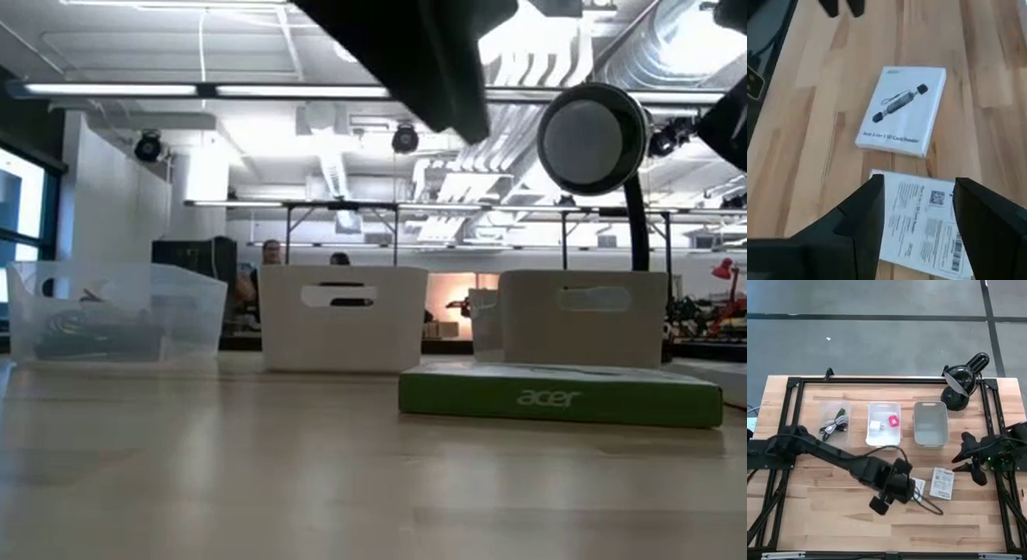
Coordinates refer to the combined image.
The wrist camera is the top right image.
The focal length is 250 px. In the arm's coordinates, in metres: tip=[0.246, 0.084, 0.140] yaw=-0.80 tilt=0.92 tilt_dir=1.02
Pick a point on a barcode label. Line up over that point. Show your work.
Barcode label: pixel (921, 222)
Spot straight below the gripper: (959, 237)
Gap right in the picture ≈ -0.031 m
Gap up in the picture ≈ 0.012 m
Picture right, in the arm's axes = (cos(yaw), sin(yaw)) = (cos(-0.80), sin(-0.80)) = (0.697, -0.717)
Picture up, in the arm's axes = (-sin(yaw), cos(yaw)) = (0.717, 0.697)
Move = gap right × picture right + gap up × picture up = -0.031 × (0.697, -0.717) + 0.012 × (0.717, 0.697) = (-0.013, 0.031) m
New position = tip + move = (0.246, 0.084) + (-0.013, 0.031) = (0.233, 0.115) m
Distance to move = √((-0.013)² + 0.031²) = 0.034 m
Lined up before moving (within 0.02 m)? 0.034 ≥ 0.02, so no
